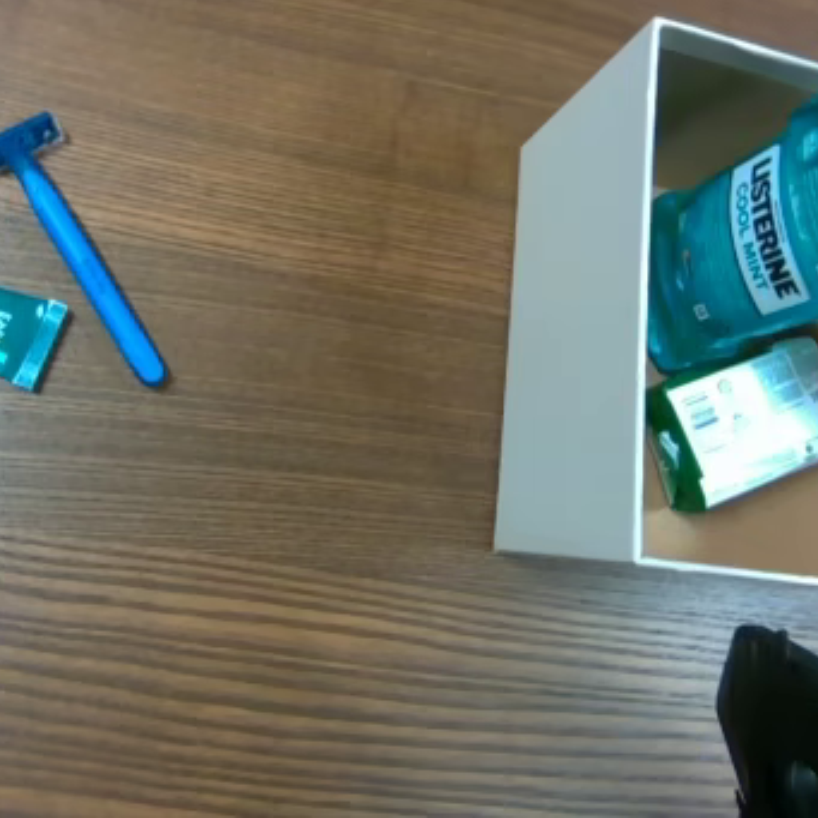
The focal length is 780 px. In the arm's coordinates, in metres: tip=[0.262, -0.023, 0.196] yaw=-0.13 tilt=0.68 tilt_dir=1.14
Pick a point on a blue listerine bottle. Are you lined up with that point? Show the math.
Blue listerine bottle: at (816, 233)
Spot straight below the gripper: (217, 575)
Offset right in the image ~ 0.178 m
Offset up in the image ~ 0.113 m
Image right, in the arm's axes = (cos(yaw), sin(yaw)) = (cos(-0.13), sin(-0.13)) = (0.992, -0.130)
Image up, in the arm's axes = (-sin(yaw), cos(yaw)) = (0.130, 0.992)
Move = offset right * image right + offset up * image up = 0.178 * (0.992, -0.130) + 0.113 * (0.130, 0.992) = (0.191, 0.089) m
Goal = tip + move = (0.262, -0.023) + (0.191, 0.089) = (0.453, 0.066) m
Distance to move = sqrt(0.191**2 + 0.089**2) = 0.211 m
Lined up (within 0.02 m)? 0.211 >= 0.02, so no
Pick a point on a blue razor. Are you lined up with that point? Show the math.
Blue razor: at (5, 154)
Spot straight below the gripper: (217, 575)
Offset right in the image ~ -0.088 m
Offset up in the image ~ 0.155 m
Image right, in the arm's axes = (cos(yaw), sin(yaw)) = (cos(-0.13), sin(-0.13)) = (0.992, -0.130)
Image up, in the arm's axes = (-sin(yaw), cos(yaw)) = (0.130, 0.992)
Move = offset right * image right + offset up * image up = -0.088 * (0.992, -0.130) + 0.155 * (0.130, 0.992) = (-0.067, 0.165) m
Goal = tip + move = (0.262, -0.023) + (-0.067, 0.165) = (0.195, 0.142) m
Distance to move = sqrt((-0.067)**2 + 0.165**2) = 0.178 m
Lined up (within 0.02 m)? 0.178 >= 0.02, so no
